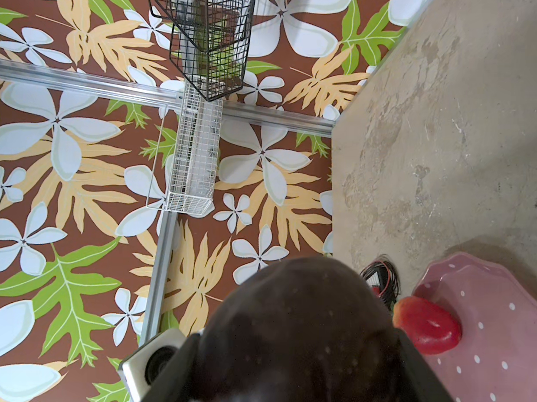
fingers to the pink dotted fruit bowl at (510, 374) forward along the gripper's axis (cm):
10.6
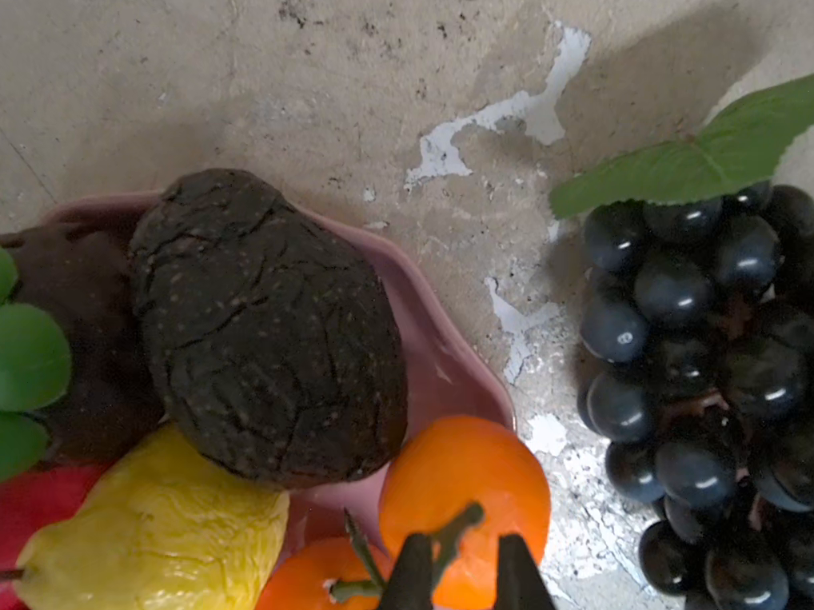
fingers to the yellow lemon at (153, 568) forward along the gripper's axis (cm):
1.7
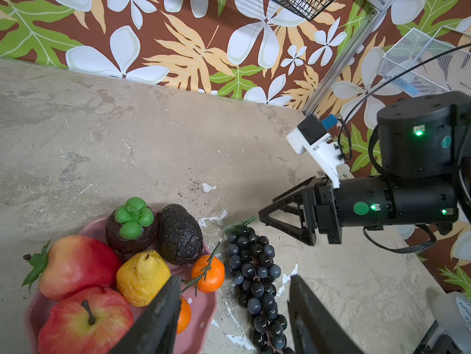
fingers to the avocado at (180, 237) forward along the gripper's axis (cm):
12.6
